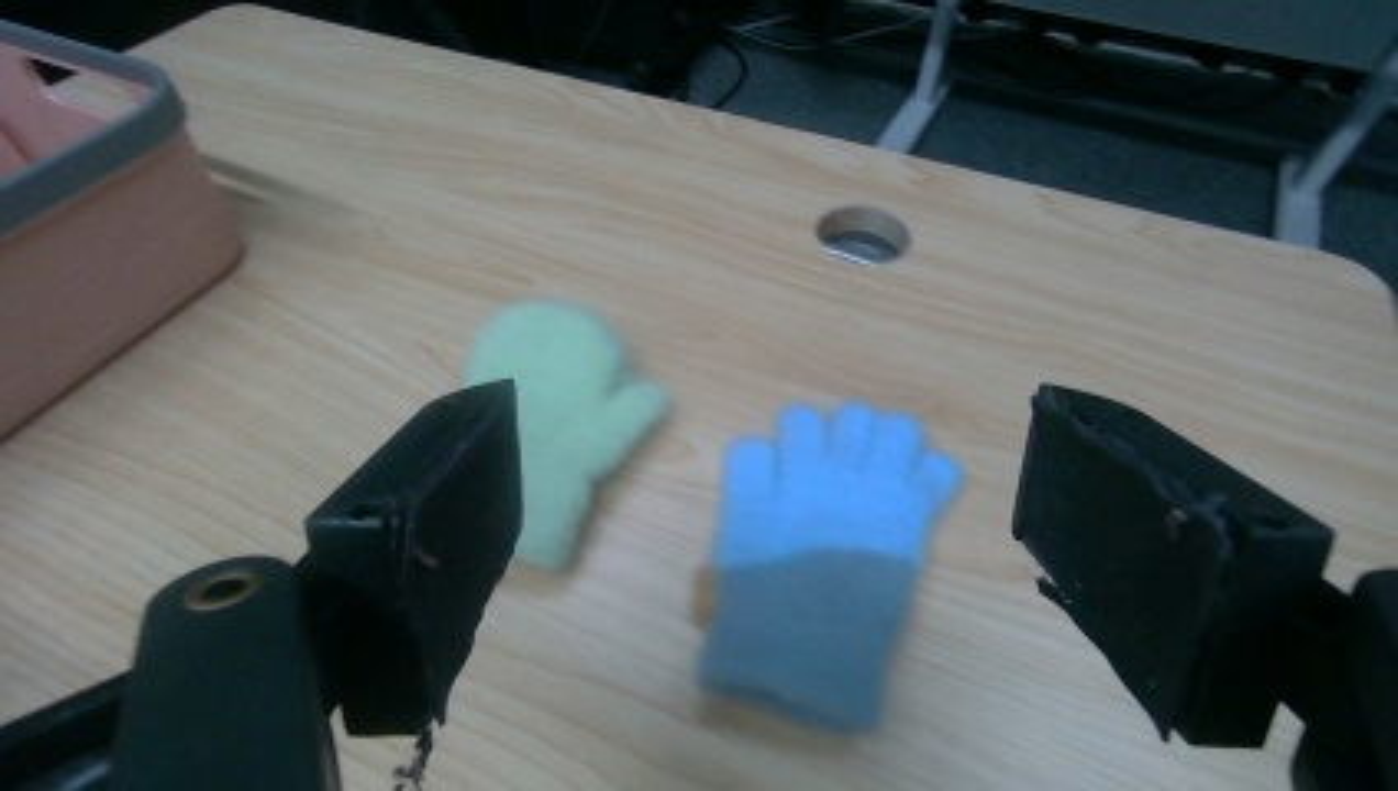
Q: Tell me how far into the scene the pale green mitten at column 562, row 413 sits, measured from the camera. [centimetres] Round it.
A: Roughly 27 centimetres.
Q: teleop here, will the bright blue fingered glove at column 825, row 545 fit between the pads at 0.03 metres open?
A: no
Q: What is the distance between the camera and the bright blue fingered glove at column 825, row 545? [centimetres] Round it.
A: Estimated at 25 centimetres.
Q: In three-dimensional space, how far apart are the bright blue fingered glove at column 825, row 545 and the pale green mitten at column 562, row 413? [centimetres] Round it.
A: It comes to 11 centimetres.
